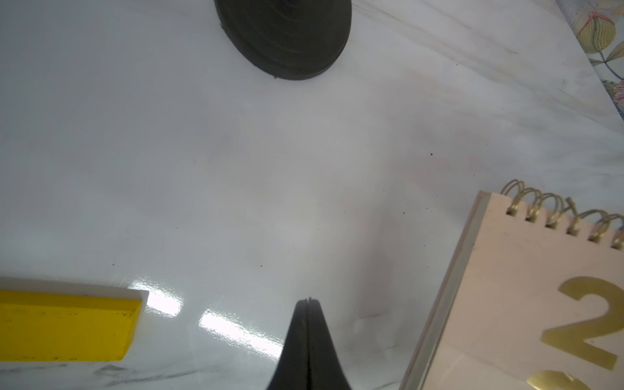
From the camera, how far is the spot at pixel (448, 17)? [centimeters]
24.3 cm
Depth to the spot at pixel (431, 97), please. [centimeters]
23.5 cm
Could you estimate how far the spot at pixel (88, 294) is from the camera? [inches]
5.4 in
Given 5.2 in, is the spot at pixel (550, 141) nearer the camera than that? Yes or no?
no
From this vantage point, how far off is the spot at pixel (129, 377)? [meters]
0.146 m
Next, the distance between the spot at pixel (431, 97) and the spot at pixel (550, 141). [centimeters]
23.6 cm
